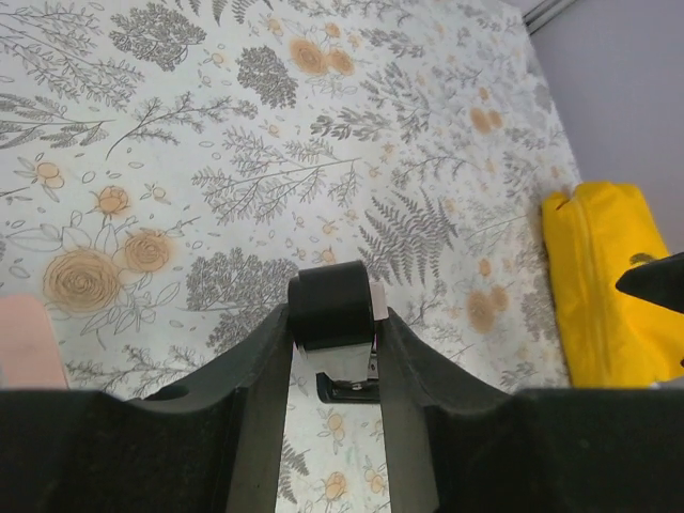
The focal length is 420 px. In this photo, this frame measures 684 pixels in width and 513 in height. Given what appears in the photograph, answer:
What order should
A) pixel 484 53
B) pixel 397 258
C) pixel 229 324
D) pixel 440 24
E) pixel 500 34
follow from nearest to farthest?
pixel 229 324
pixel 397 258
pixel 440 24
pixel 484 53
pixel 500 34

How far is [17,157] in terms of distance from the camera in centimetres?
24.4

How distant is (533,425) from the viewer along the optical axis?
0.117 ft

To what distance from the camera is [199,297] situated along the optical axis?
11.14 inches

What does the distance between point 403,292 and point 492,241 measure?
6.63 inches

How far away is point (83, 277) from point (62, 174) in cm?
6.7

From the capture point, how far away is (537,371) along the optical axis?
47.8 cm

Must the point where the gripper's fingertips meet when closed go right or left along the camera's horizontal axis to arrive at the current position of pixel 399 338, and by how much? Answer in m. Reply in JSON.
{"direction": "right", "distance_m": 0.018}

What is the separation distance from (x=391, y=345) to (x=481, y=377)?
0.354 m

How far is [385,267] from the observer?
0.387 metres

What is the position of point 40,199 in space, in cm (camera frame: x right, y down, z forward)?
(-18.1, -3.7, 24.5)

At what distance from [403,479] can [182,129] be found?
0.974ft

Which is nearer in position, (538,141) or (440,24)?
(440,24)

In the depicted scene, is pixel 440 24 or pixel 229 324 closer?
pixel 229 324

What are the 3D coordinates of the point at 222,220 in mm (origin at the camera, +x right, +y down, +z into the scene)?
(-90, -31, 308)

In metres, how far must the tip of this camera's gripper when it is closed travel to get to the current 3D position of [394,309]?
0.238

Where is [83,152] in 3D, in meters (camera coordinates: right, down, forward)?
(-0.168, -0.071, 0.265)

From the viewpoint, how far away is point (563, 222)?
51.9cm

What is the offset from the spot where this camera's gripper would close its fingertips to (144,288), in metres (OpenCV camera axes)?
(-0.124, -0.002, 0.116)

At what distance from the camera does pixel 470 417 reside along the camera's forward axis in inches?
1.65

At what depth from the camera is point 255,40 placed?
14.59 inches

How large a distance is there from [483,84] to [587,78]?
0.272 meters

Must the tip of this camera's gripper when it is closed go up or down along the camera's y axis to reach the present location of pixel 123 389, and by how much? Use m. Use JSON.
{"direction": "down", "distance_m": 0.057}

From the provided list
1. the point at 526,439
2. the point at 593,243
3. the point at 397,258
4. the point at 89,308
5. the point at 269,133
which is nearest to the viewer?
the point at 526,439

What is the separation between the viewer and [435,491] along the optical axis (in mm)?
65

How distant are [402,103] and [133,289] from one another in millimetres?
347

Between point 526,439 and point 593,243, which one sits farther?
point 593,243
